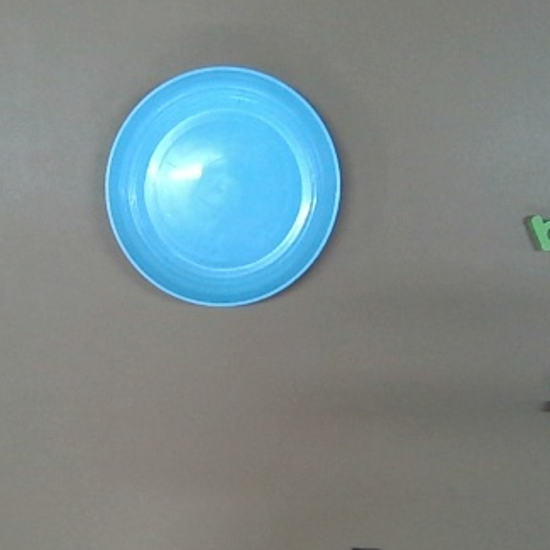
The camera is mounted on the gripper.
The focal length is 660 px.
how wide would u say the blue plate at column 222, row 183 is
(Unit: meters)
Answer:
I'd estimate 0.197 meters.
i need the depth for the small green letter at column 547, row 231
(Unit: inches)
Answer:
Approximately 22.1 inches.
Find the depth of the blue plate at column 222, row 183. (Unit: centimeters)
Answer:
Estimated at 57.5 centimeters.
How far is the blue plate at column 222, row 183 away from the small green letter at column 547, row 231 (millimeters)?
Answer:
~283 millimeters
